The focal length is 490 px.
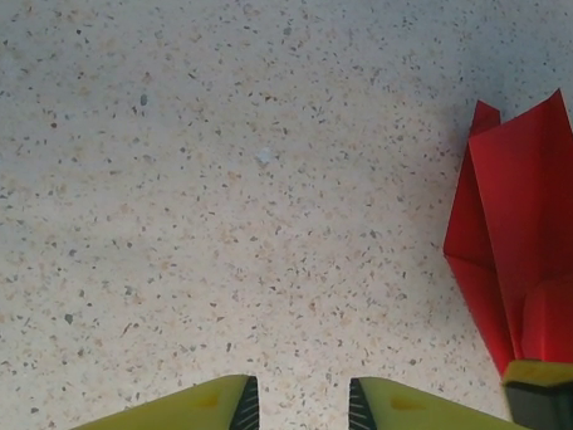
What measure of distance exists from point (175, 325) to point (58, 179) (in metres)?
0.084

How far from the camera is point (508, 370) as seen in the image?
221 mm

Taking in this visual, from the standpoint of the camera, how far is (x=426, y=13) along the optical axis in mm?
293

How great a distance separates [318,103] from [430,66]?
7.9cm

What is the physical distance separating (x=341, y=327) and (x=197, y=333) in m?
0.075

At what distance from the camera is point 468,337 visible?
0.281 meters

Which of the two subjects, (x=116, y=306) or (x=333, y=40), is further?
(x=333, y=40)

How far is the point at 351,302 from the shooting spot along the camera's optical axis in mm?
259

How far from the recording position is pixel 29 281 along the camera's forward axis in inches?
8.34

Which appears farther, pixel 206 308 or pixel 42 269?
pixel 206 308

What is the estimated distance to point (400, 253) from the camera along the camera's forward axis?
27.2 cm

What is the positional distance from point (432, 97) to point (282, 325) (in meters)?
0.159

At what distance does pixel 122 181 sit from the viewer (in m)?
0.228

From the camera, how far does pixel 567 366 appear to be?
191 millimetres

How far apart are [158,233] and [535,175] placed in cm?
22.4

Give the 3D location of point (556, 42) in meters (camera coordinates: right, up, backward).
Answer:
(0.182, 0.117, -0.325)

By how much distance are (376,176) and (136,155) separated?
0.127 m

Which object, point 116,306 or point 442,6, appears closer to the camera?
point 116,306

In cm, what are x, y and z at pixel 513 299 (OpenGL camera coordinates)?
(13.1, -4.9, -27.7)

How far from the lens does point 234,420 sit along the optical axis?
0.074 metres

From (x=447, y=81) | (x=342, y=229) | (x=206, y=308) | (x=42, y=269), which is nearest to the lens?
(x=42, y=269)

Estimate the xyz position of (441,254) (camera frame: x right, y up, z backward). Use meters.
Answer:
(0.090, -0.023, -0.281)

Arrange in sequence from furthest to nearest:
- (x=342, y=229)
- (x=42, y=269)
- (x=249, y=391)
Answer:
(x=342, y=229) → (x=42, y=269) → (x=249, y=391)
